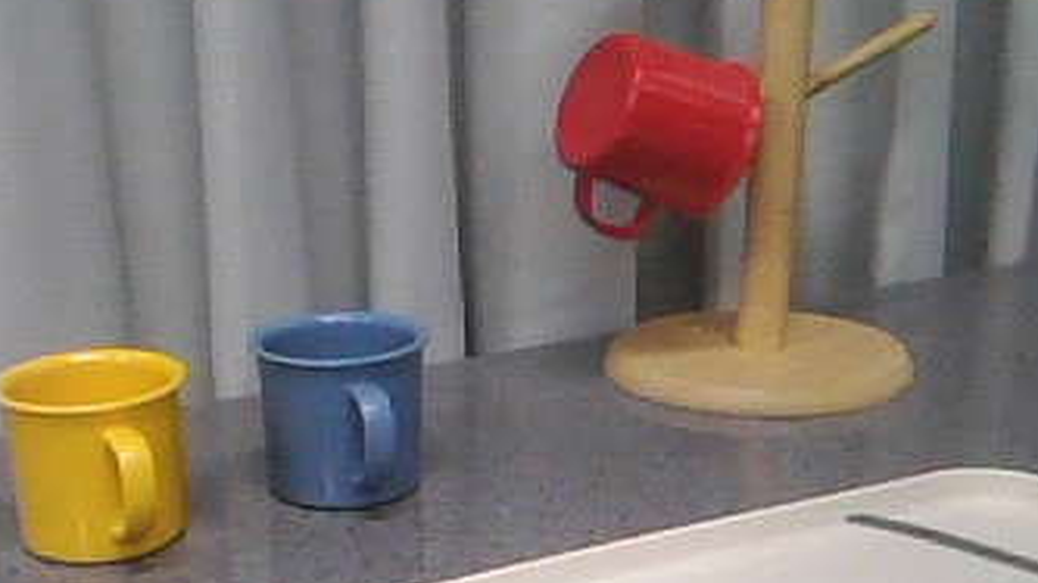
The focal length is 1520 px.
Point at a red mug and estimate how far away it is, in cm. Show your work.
Pixel: (649, 123)
Edge pixels: (628, 243), (676, 49)
Size in the image = sqrt((676 - 628)^2 + (243 - 49)^2) = 200 px
Actual size ≈ 9.1 cm
Distance = focal length * actual size / size in the image = 1520 * 9.1 / 200 = 69.2 cm
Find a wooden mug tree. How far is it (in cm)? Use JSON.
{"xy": [783, 91], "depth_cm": 73.5}
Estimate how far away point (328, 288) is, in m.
0.821
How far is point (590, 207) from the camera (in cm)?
73.5
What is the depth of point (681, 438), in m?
0.712
